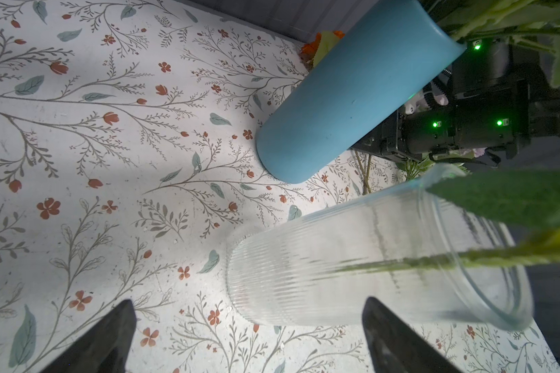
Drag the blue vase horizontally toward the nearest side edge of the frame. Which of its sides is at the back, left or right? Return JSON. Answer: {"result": "left"}
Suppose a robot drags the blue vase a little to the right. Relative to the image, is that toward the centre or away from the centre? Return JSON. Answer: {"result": "away from the centre"}
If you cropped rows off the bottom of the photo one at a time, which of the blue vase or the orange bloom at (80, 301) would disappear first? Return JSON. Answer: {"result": "the orange bloom"}
